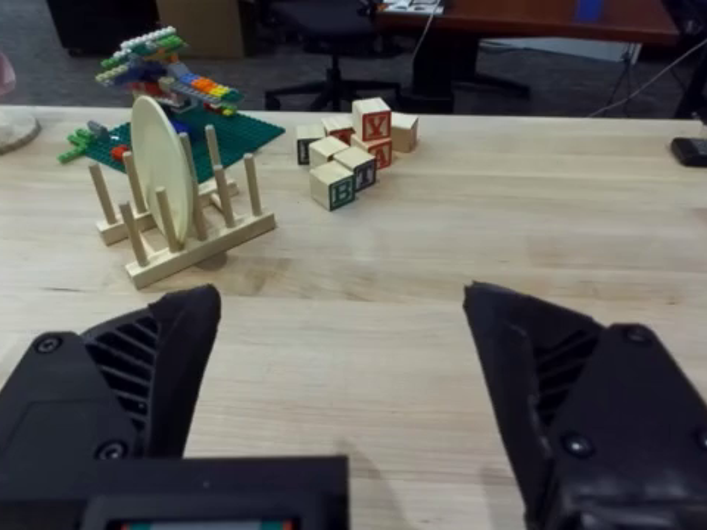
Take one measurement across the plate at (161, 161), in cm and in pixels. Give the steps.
True span ~ 11.0 cm
Opposite edges: (142, 96), (183, 240)
Span in pixels = sqrt((183 - 142)**2 + (240 - 96)**2) = 150 px
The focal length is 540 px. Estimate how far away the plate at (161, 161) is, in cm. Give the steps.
Distance from the camera = focal length * true span / span in pixels = 540 * 11.0 / 150 = 39.6 cm
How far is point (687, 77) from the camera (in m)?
2.81
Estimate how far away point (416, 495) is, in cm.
29.0
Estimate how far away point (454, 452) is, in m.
0.31
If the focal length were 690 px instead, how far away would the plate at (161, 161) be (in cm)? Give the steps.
Distance from the camera = focal length * true span / span in pixels = 690 * 11.0 / 150 = 50.6 cm
